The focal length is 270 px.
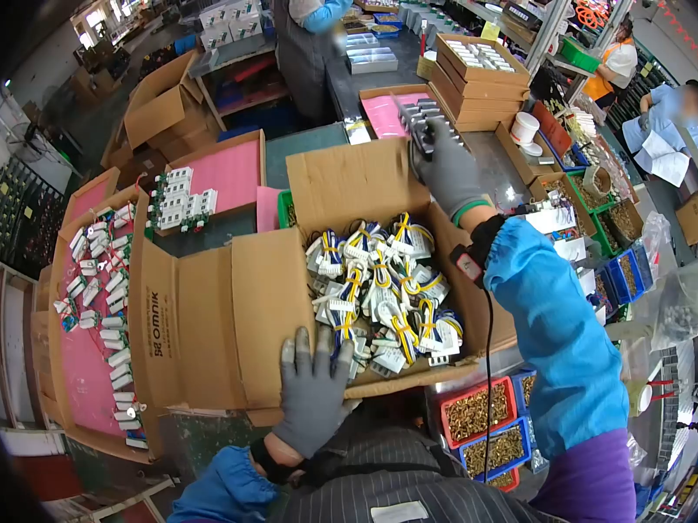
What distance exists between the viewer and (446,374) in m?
0.344

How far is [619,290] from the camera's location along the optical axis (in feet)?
1.550

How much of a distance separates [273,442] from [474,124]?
1.046 m

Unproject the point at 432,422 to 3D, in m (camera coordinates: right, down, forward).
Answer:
(0.204, 0.409, 0.565)

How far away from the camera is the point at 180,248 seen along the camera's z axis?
77.0 cm

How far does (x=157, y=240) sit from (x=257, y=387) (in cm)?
69.9

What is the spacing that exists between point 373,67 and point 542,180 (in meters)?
0.837

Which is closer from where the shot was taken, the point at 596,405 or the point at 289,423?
the point at 596,405

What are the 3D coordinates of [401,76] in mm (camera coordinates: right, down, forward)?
(211, -812, 949)

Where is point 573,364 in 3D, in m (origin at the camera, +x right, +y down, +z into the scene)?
(0.214, 0.101, 0.175)

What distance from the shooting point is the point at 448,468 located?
0.316 metres

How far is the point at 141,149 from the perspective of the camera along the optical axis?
53.06 inches

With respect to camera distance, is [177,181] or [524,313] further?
[177,181]

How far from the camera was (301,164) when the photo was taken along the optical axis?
0.407 m

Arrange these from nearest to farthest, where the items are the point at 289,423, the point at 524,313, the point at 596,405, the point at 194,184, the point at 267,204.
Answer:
the point at 596,405
the point at 524,313
the point at 289,423
the point at 267,204
the point at 194,184

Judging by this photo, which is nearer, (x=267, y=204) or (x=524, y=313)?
(x=524, y=313)

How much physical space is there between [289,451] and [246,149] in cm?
86.5

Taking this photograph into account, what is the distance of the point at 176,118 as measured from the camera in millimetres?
977

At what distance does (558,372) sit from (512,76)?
906 millimetres

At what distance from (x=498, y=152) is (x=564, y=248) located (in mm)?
460

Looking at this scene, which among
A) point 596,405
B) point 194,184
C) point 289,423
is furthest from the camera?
point 194,184

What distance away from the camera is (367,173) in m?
0.419

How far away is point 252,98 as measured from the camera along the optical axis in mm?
1458
